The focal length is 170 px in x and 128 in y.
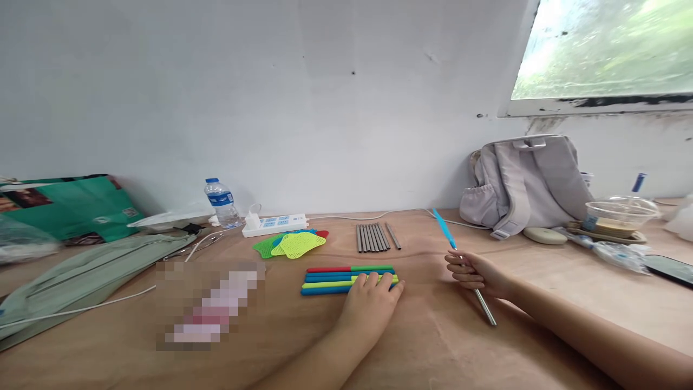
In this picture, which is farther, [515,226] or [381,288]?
[515,226]

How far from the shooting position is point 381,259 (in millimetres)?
409

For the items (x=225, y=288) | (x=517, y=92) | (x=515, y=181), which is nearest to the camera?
(x=225, y=288)

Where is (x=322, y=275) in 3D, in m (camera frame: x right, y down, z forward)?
(-0.060, 0.217, 0.362)

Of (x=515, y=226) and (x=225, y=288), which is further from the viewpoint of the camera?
(x=515, y=226)

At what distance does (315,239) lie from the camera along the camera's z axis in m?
0.472

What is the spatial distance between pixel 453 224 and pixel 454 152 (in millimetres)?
333

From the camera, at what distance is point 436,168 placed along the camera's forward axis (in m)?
0.628

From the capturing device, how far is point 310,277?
35.7cm

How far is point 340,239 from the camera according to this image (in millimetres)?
499

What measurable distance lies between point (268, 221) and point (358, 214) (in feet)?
1.067

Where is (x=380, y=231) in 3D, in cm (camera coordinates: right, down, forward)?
(9.1, 14.2, 54.3)

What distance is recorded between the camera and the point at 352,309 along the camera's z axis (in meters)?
0.236

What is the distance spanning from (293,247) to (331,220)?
218 mm

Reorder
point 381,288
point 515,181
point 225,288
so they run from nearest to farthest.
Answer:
point 381,288, point 225,288, point 515,181

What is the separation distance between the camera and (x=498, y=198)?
0.508m

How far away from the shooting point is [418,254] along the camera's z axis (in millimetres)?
420

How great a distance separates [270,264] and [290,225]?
0.184 m

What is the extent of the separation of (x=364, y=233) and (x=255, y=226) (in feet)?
1.122

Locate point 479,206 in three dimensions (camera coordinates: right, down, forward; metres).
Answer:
(0.386, 0.039, 0.522)

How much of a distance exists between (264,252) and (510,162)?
0.796m

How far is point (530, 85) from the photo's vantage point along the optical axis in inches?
22.82
